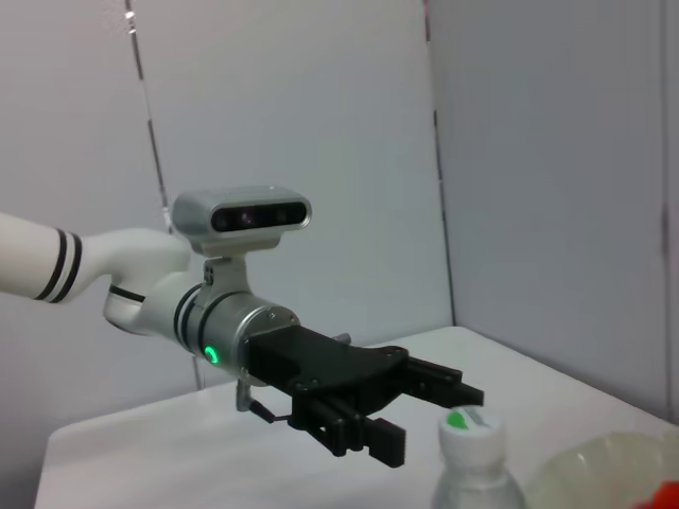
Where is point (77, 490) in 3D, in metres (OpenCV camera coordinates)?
(-0.275, 0.240, 0.664)

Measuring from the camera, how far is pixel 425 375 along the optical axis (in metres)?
0.40

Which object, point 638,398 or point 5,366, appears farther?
point 5,366

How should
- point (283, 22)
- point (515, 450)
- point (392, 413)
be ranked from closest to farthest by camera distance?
point (515, 450), point (392, 413), point (283, 22)

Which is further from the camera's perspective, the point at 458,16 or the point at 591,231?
the point at 458,16

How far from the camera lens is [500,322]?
2.971ft

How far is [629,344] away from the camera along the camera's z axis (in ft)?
2.26

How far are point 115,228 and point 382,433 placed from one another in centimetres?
58.7

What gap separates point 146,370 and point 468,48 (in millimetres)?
599

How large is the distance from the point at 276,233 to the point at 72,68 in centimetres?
46.8

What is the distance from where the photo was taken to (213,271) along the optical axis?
1.520 feet

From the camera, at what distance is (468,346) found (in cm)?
91.7

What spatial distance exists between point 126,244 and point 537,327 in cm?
52.7

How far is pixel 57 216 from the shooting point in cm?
79.3

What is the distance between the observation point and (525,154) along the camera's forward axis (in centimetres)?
77.4

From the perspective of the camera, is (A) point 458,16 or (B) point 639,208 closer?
(B) point 639,208

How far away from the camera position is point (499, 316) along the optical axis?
905 millimetres

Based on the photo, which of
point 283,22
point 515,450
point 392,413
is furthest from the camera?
point 283,22

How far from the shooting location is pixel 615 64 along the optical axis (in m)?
0.62

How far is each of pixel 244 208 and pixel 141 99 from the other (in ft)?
1.45

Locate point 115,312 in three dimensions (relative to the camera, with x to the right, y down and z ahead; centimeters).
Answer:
(-19.7, 4.8, 55.2)

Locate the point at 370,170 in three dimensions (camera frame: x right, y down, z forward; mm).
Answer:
(35, -124, 922)

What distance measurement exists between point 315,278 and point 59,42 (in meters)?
0.44
